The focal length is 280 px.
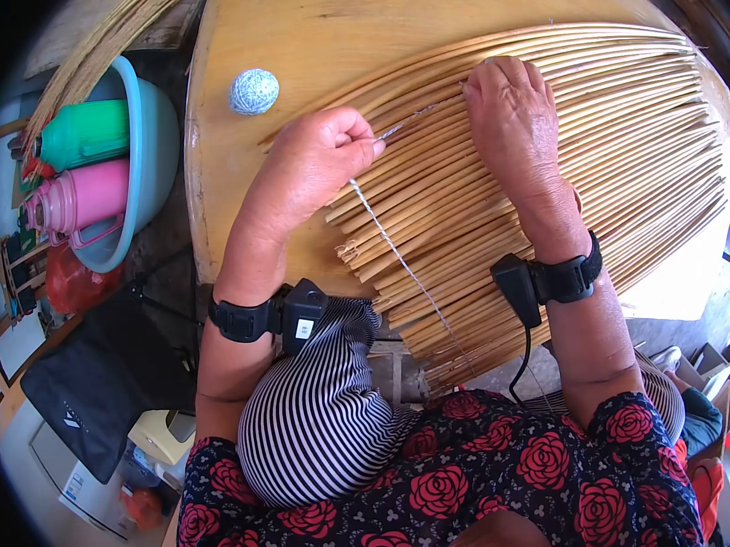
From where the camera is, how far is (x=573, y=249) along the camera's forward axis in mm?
175

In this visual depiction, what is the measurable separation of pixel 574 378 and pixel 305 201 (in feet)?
0.962

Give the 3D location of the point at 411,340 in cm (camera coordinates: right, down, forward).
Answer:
(4.9, 7.2, 29.2)

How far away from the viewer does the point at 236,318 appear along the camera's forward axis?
20.0 centimetres

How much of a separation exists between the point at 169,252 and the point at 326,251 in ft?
1.866

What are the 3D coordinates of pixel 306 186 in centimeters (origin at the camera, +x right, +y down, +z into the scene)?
(-3.9, -5.6, 17.5)

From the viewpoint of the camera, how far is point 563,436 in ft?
0.486

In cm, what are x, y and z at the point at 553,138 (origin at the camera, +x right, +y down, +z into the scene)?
(14.8, -11.2, 16.9)

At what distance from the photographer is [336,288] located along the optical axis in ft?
1.024

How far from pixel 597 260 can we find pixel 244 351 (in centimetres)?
31.3

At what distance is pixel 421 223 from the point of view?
25.3cm

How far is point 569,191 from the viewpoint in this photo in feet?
0.587

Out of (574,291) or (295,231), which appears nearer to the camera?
(574,291)

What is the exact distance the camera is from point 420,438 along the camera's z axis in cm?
25.1

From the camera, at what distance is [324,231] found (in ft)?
0.940

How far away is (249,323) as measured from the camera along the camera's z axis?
205mm

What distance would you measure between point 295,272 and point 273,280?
3.66 inches

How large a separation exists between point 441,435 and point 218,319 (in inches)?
9.33

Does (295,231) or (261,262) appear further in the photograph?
(295,231)

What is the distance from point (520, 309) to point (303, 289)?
0.192m
